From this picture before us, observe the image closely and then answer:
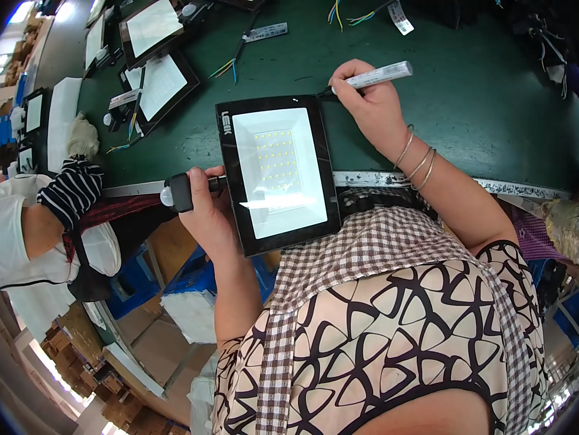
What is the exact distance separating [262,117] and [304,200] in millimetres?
117

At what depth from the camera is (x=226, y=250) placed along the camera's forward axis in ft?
0.809

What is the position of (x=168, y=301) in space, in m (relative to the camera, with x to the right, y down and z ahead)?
(-0.491, 0.342, 0.762)

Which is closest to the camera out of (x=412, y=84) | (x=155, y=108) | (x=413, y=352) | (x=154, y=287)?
(x=413, y=352)

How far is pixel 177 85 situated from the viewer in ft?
0.912

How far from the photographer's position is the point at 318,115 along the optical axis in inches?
10.34

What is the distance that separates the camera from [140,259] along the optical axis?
1.402 meters

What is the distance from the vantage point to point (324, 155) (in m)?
0.271

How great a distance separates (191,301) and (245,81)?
29.82 inches

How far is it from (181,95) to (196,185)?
0.575 feet

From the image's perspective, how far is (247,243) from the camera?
25.5 cm

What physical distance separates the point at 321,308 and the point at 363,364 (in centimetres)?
5.8

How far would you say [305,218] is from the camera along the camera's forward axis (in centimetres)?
27.6

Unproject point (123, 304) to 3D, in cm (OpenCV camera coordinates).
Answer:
(-119.5, 62.7, 117.0)

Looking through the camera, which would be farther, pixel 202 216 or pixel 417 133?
pixel 417 133

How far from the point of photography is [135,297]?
4.203ft

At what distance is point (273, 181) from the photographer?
26.8 centimetres

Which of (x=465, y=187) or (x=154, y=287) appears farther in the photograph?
(x=154, y=287)

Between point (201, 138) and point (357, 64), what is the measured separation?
257 mm

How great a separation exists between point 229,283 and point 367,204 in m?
0.218

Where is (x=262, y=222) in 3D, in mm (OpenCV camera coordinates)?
(-31, 6, 262)

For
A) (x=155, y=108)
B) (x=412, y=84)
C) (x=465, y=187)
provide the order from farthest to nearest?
(x=155, y=108) → (x=412, y=84) → (x=465, y=187)

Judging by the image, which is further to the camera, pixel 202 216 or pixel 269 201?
pixel 269 201
